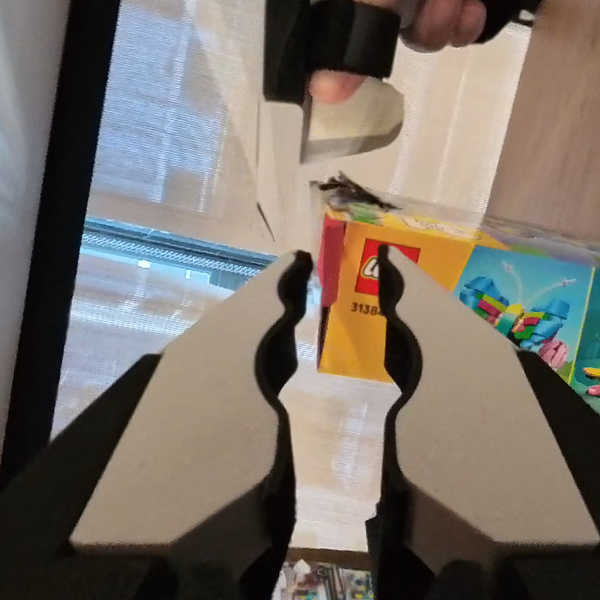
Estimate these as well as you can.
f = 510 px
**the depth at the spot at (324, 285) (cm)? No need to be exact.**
19 cm

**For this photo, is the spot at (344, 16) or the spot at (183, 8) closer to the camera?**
the spot at (344, 16)

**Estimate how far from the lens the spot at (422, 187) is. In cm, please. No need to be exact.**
72 cm

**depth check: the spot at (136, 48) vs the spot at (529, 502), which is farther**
the spot at (136, 48)

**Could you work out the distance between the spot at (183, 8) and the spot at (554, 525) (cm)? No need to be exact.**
76 cm

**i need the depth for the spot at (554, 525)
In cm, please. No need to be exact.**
6 cm

